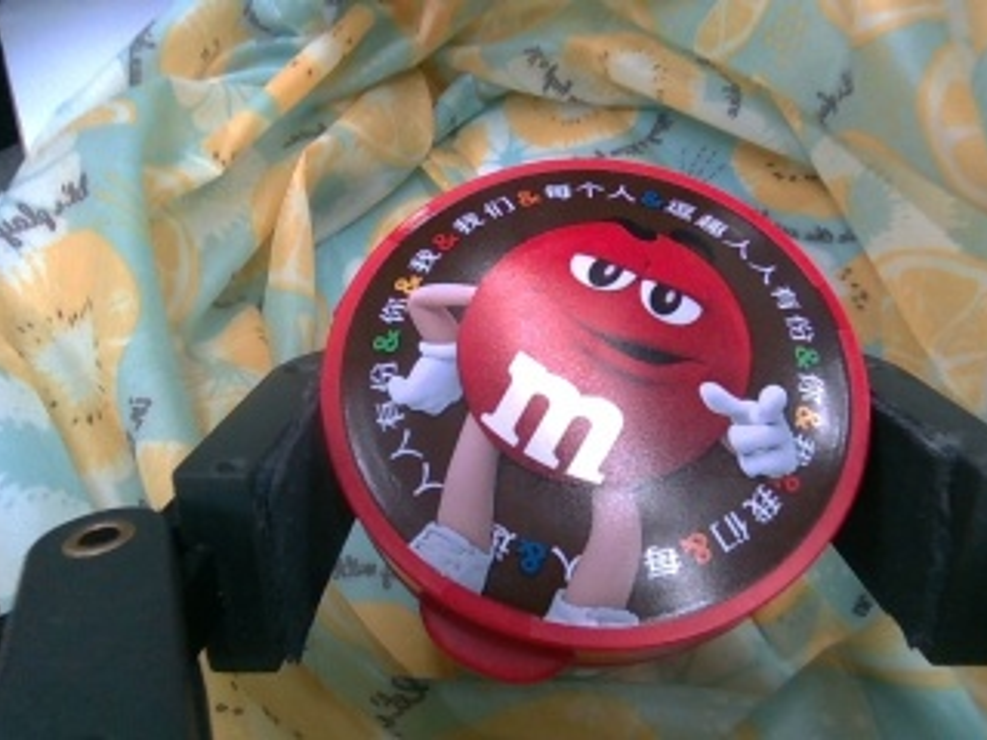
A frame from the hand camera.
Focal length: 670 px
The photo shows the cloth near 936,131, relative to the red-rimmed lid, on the right.
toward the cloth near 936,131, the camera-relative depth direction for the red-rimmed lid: farther
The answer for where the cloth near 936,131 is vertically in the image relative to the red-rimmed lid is up.
